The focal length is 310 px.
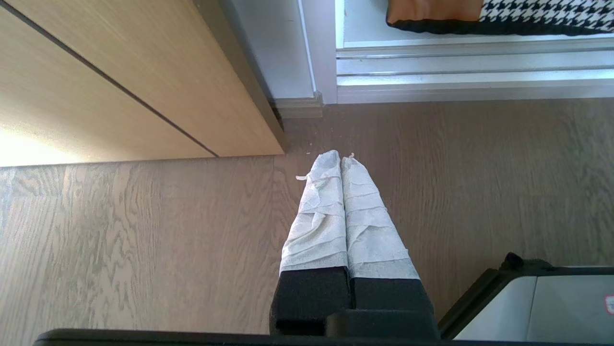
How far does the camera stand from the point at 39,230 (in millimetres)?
727

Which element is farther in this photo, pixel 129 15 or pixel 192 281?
pixel 192 281

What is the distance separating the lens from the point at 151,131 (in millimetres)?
555

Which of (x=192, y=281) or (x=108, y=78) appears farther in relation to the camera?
(x=192, y=281)

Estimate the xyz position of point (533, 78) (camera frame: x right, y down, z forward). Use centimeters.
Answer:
(46.6, -20.4, 63.2)

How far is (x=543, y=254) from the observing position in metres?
0.627

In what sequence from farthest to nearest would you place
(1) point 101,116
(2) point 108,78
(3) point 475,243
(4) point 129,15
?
(3) point 475,243 > (1) point 101,116 > (2) point 108,78 > (4) point 129,15

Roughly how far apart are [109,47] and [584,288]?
24.46 inches

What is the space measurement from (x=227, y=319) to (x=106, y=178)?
1.442 feet

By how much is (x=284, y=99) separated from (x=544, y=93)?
1.874ft

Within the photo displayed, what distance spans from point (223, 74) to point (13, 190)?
741 millimetres

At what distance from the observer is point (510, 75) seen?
63.7cm

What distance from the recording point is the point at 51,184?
75.0cm

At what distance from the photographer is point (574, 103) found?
68.7 cm

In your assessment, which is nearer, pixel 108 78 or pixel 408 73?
pixel 108 78

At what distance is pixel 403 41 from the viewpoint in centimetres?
67.1

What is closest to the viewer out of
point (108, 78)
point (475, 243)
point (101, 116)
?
point (108, 78)

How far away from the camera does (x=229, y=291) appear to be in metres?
0.662

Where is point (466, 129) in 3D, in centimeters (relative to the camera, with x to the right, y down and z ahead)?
(36.0, -10.9, 69.7)

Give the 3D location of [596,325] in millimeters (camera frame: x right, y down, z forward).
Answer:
(354, 181, 377)

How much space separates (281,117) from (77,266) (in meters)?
0.577

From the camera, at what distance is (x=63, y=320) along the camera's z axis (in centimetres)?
67.6

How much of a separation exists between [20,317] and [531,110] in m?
1.231
